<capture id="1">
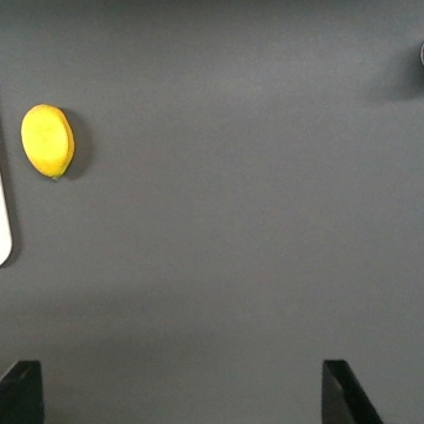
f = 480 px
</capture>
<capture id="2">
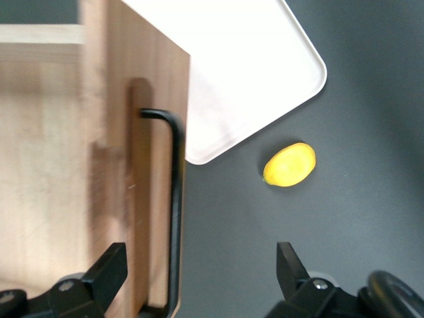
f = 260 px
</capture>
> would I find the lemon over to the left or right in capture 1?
Left
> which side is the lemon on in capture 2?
Right
